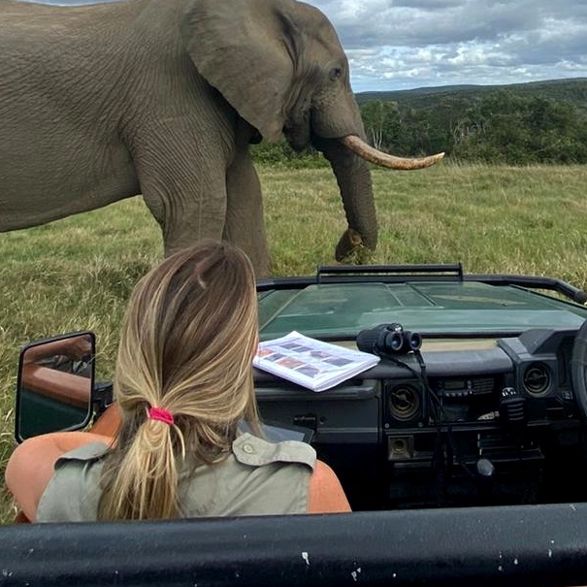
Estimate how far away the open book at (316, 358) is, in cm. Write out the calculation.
Edge pixels: (258, 343), (362, 373)
Actual span: about 30.7 cm
Span in the image = sqrt((362 - 258)^2 + (373 - 343)^2) = 108 px
Focal length: about 840 px
Distance from the camera = focal length * actual span / span in the image = 840 * 30.7 / 108 = 238.8 cm
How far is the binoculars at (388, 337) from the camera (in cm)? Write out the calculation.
Edge pixels: (355, 339), (421, 339)
Actual span: about 18.7 cm
Span in the image = 421 - 355 = 66 px
Distance from the camera = focal length * actual span / span in the image = 840 * 18.7 / 66 = 238.0 cm
